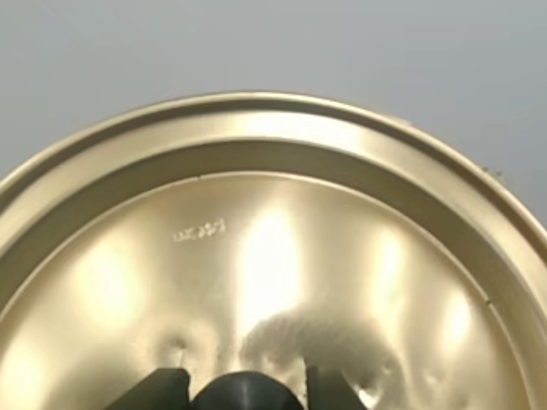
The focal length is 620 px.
Input: The spot at pixel (379, 64) is less than 50 centimeters from camera, true? Reply YES or NO.
Output: YES
Input: Let me know the depth of the spot at pixel (501, 100). Answer in centimetres.
Output: 36.7 centimeters
Input: Report the depth value at the spot at pixel (495, 86). Answer in centimetres.
Output: 36.6 centimeters
Input: Report the depth value at the spot at pixel (34, 48). Answer in centimetres.
Output: 35.4 centimeters
Input: More than 77 centimeters between the camera and the spot at pixel (501, 112)? Reply YES or NO.
Output: NO
Input: Tell me the distance between the spot at pixel (391, 89) and the spot at pixel (501, 100). Answer in centimetres.
Output: 6.8 centimeters
Input: What's the range from the camera to the spot at pixel (465, 69) (centimetres)?
Output: 36.5 centimeters
